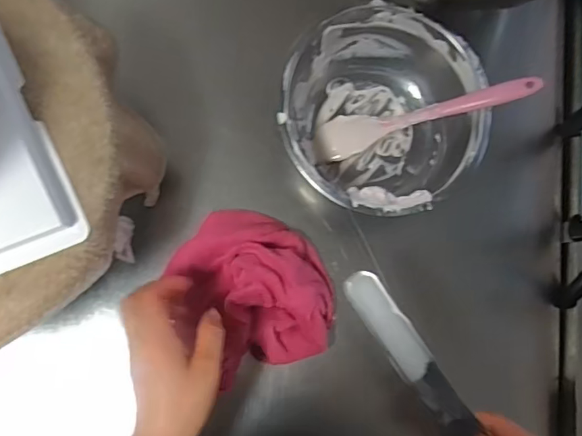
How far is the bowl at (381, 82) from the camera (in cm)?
45.4
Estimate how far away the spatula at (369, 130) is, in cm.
44.3
